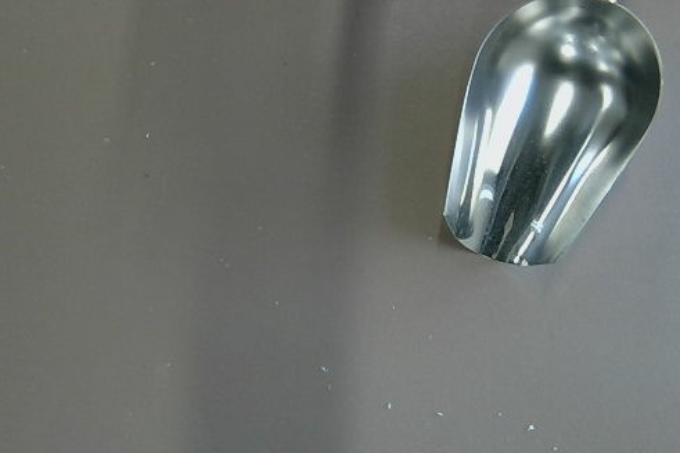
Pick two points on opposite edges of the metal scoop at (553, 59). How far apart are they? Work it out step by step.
Physical size ≈ 9.5 cm
Endpoints: (486, 37), (660, 95)
Apparent size = √((660 − 486)² + (95 − 37)²) = 183 px
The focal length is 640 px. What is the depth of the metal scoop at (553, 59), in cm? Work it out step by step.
Depth = focal length × physical size ÷ apparent size = 640 × 9.5 ÷ 183 = 33.2 cm
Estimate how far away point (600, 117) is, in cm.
34.9
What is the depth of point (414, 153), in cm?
37.2
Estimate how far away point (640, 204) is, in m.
0.368
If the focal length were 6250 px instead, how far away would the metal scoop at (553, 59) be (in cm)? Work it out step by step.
Depth = focal length × physical size ÷ apparent size = 6250 × 9.5 ÷ 183 = 324.5 cm
